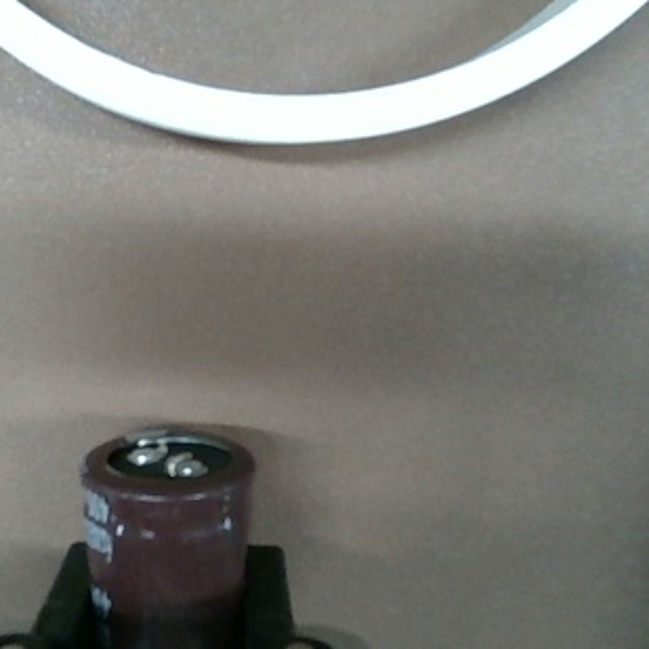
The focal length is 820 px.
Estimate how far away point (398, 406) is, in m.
0.16
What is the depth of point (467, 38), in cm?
14.9
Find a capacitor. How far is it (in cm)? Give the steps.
Pixel: (169, 492)
Edge pixels: (99, 619), (240, 619)
Span in pixels = 240 - 99 = 141 px
Real span ≈ 2.3 cm
Distance from the camera = focal length * real span / span in pixels = 820 * 2.3 / 141 = 13.4 cm
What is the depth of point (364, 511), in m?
0.17
